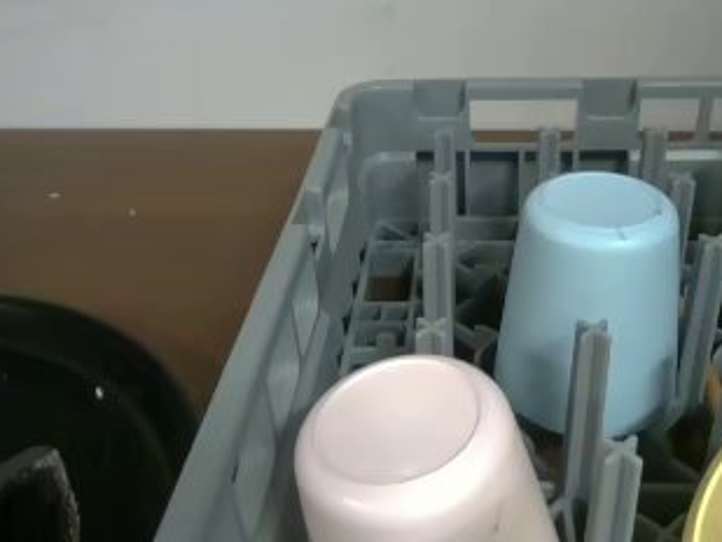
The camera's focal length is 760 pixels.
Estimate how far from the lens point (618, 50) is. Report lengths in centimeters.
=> 58.7 centimeters
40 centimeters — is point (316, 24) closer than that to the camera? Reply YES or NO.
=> NO
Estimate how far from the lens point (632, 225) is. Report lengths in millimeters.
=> 266 millimeters
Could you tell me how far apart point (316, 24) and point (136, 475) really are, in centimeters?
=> 40.3 centimeters
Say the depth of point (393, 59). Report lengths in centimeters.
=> 61.9 centimeters
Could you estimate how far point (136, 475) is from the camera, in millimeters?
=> 335 millimeters
